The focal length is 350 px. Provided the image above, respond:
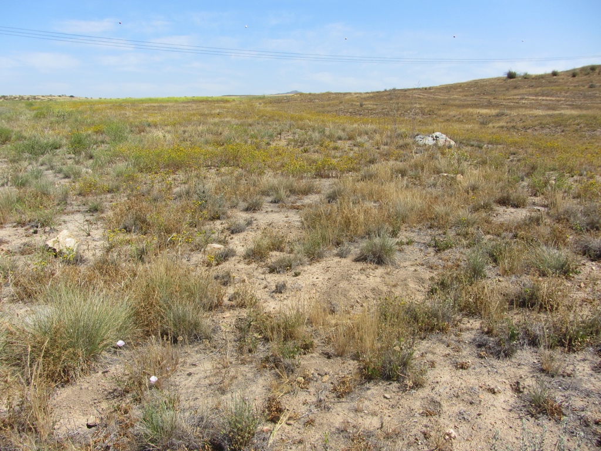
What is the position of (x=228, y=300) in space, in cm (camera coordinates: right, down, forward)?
(-86, 90, 422)

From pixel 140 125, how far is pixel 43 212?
14.1 meters

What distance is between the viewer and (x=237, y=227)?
6320 mm

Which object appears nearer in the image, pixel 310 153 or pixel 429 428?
pixel 429 428

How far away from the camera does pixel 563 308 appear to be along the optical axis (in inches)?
145

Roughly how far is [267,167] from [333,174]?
201 centimetres

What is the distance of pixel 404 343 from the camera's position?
10.4 ft

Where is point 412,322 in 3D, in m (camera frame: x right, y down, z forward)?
(1.15, 0.99, 3.60)

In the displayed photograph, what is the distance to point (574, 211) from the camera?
6.34 m

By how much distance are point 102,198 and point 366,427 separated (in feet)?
24.9

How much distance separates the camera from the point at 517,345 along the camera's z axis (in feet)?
10.8

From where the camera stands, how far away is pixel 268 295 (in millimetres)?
4367

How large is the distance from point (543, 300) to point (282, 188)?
18.7ft

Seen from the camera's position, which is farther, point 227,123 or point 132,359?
point 227,123

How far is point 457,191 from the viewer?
7945 millimetres

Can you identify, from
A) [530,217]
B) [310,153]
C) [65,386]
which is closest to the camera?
[65,386]

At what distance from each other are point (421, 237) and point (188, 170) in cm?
689

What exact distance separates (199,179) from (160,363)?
6.40 metres

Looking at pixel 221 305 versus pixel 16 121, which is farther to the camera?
pixel 16 121

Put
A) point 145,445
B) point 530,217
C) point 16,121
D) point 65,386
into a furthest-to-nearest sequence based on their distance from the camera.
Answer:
1. point 16,121
2. point 530,217
3. point 65,386
4. point 145,445

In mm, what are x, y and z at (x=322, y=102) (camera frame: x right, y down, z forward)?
(2906, -16236, 46312)

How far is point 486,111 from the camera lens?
3002 centimetres

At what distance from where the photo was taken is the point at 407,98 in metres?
43.3
